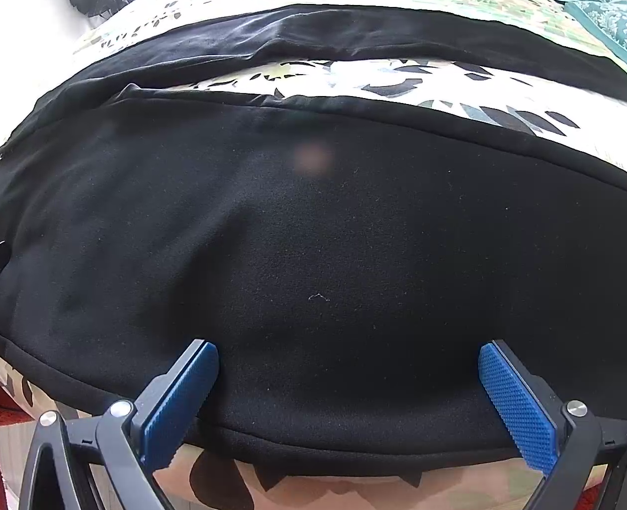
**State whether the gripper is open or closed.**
The gripper is open.

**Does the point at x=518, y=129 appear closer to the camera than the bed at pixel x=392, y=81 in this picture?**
yes

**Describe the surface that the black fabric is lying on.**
The black fabric is lying on a light-coloured cloth with a leaf-like print.

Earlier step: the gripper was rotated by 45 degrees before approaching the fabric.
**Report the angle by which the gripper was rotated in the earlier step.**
45 degrees

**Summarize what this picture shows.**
A gripper with blue-padded fingers is positioned over a piece of black fabric, which looks like a garment, spread on a patterned cloth.

